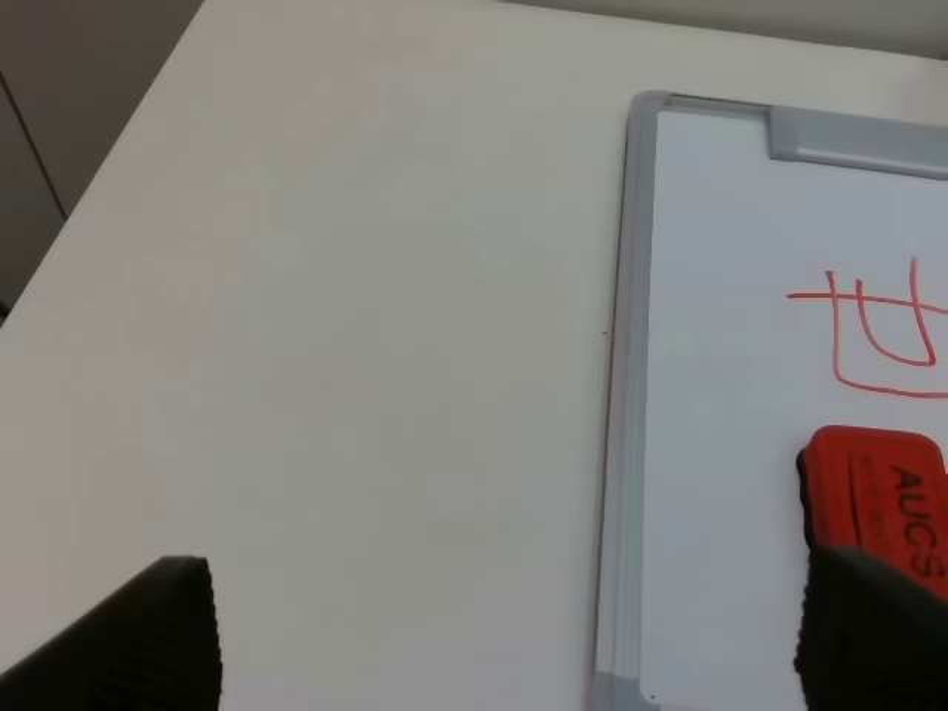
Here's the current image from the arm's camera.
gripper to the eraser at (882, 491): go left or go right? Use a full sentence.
In the photo, the eraser at (882, 491) is found to the right of the gripper.
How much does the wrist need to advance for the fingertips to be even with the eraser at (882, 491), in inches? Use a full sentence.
The eraser at (882, 491) lies ahead of the gripper tips, along the gripper axis, by 8.8 inches.
